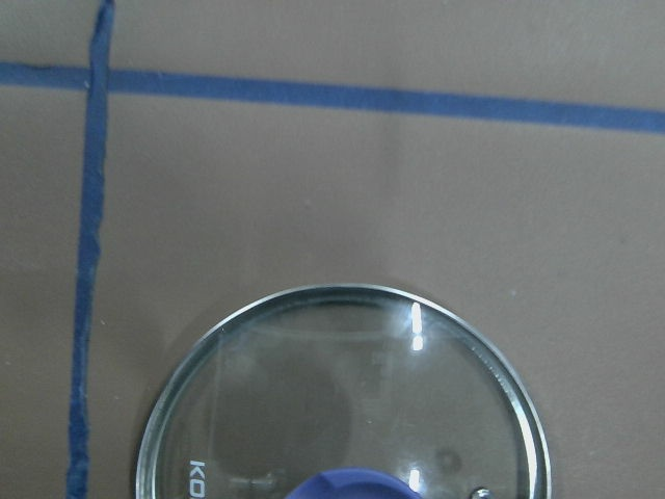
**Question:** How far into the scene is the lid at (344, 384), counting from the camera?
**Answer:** Its depth is about 0.210 m.

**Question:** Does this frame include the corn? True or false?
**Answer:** False.

